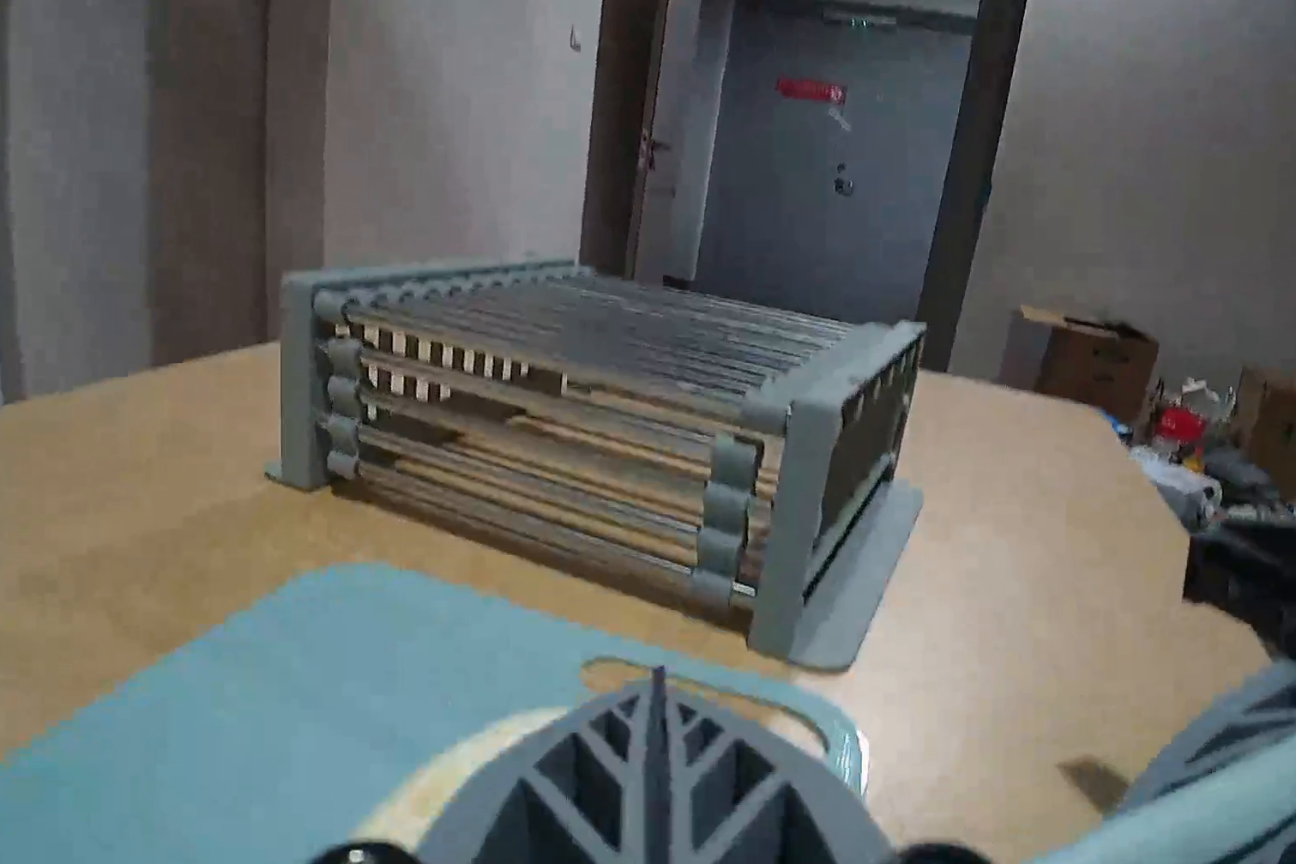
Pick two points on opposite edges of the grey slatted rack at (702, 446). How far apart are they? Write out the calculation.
Real size ≈ 31.2 cm
Edges: (282, 390), (919, 505)
Apparent size = √((919 - 282)² + (505 - 390)²) = 647 px
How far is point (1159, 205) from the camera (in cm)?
357.5
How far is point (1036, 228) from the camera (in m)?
3.772
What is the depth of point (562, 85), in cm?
321.0
